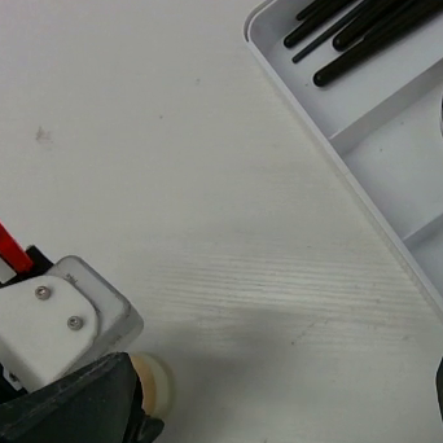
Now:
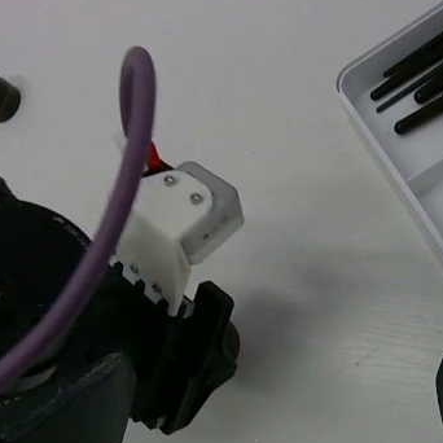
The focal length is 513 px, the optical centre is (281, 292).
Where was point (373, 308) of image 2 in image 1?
[305, 282]
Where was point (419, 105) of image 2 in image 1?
[338, 52]
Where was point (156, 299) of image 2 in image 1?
moved
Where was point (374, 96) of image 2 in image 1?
[289, 43]
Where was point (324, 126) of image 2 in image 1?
[237, 82]
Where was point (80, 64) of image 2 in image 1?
out of view
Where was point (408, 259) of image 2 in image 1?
[338, 225]
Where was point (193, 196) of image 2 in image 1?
moved
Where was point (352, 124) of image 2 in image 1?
[268, 79]
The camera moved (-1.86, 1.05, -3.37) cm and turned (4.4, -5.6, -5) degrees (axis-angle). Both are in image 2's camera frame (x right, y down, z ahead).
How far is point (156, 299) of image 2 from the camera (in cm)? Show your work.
Match in image 1: it moved, so can't triangulate
Estimated depth ≈ 27.6 cm
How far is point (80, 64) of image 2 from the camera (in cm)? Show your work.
Match in image 1: out of view, so can't triangulate
Estimated depth ≈ 53.3 cm
